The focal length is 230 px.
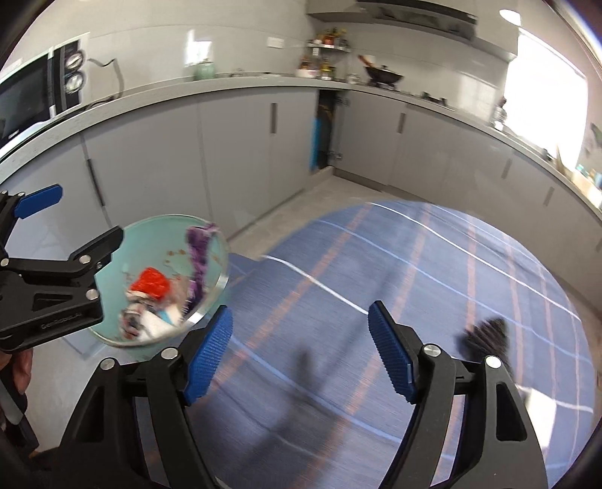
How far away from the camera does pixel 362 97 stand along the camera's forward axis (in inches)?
52.47

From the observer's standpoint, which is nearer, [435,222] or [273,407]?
[273,407]

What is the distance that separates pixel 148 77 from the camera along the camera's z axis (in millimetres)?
743

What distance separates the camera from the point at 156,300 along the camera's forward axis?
31.1 cm

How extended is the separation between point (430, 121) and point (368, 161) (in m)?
0.580

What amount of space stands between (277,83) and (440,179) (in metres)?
1.233

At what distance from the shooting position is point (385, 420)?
0.124 m

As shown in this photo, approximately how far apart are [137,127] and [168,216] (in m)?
0.406

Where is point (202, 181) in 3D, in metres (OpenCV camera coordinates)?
(-0.350, -0.240, 0.785)

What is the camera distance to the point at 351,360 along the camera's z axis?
0.532 feet

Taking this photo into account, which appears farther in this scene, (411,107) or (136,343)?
(411,107)

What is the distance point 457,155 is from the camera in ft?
3.883

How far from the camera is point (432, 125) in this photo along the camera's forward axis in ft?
3.875

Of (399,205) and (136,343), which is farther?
(399,205)

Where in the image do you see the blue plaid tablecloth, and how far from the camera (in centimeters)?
[432,263], 25.3 centimeters

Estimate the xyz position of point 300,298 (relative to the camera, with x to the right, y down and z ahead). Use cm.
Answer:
(0.3, 4.5, 20.0)

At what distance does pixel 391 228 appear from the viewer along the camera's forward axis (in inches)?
11.64

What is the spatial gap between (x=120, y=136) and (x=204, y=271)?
1.634 feet
